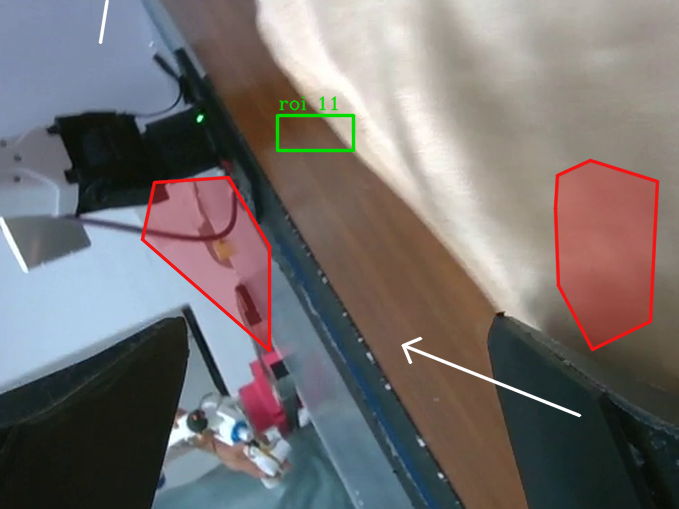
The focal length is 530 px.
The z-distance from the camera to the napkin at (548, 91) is 11.7 centimetres.
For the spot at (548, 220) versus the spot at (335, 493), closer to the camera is the spot at (548, 220).
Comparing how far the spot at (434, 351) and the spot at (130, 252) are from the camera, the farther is the spot at (130, 252).
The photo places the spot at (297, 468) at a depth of 104.9 centimetres.
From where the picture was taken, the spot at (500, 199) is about 15.0 centimetres away.
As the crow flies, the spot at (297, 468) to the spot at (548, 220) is 102.3 centimetres.
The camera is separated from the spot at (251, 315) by 94.0 centimetres.
